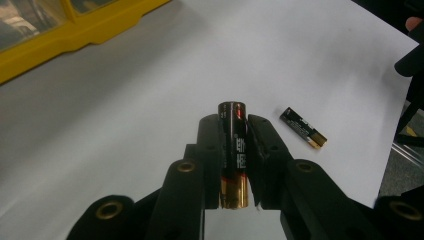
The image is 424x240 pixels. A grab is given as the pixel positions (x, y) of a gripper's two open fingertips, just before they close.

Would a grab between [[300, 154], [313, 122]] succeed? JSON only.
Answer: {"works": true}

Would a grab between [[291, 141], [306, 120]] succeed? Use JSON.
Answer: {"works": true}

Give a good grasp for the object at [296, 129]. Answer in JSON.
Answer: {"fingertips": [[286, 148], [310, 115]]}

